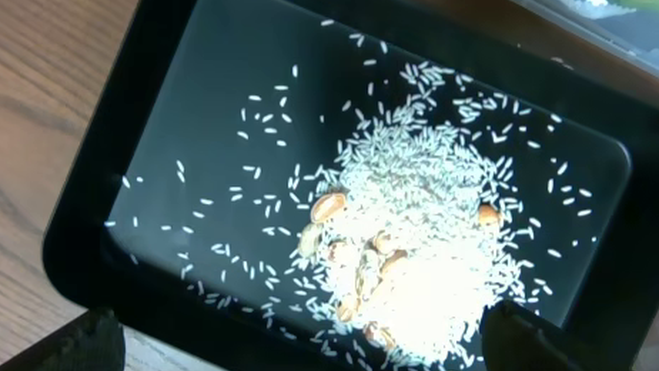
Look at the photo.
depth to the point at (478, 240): 25.2 centimetres.
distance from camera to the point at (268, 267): 25.0 centimetres.
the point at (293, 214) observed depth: 24.9 centimetres.
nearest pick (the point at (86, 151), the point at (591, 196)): The point at (86, 151).
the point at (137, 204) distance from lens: 24.6 centimetres.
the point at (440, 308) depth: 25.4 centimetres.
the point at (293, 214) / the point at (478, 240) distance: 9.9 centimetres.
